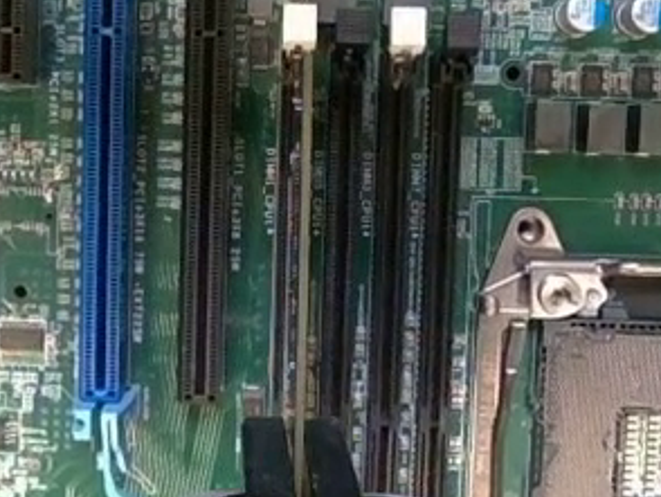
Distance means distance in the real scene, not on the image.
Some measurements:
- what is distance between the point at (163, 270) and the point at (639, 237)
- roughly 100 millimetres
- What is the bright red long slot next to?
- The brightly coloured long slot is blue, not red, and it is next to a black slot.
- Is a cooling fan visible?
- No, there is no cooling fan in view.
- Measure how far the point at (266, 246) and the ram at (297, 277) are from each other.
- My estimate is 9 millimetres.
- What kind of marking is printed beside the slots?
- Text
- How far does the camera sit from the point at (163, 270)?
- Depth: 188 millimetres.
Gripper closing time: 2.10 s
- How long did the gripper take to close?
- The gripper took 2.10 s to close.
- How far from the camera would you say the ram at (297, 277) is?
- Estimated at 186 millimetres.
